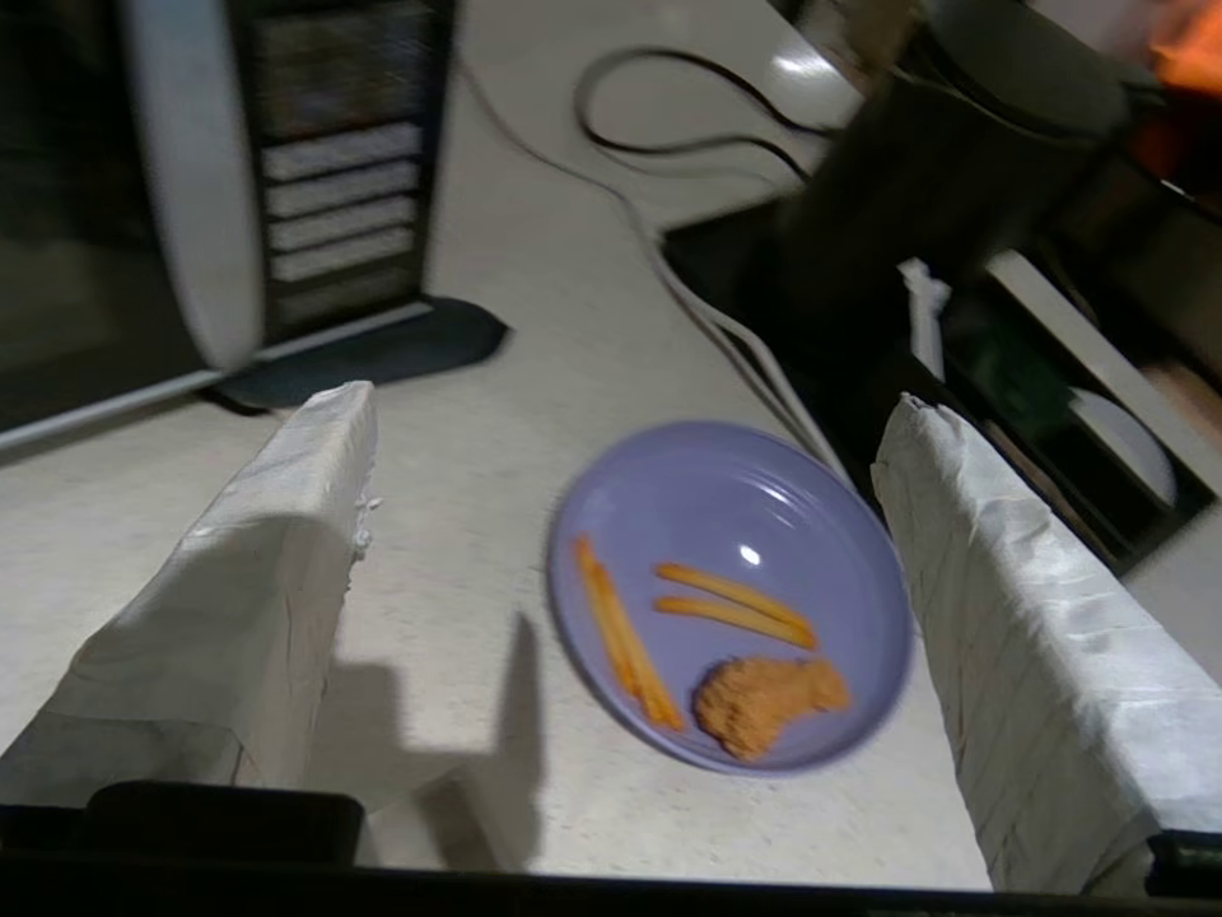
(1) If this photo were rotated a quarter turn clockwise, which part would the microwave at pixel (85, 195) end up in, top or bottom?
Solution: Top.
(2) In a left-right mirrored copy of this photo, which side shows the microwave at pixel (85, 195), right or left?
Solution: Right.
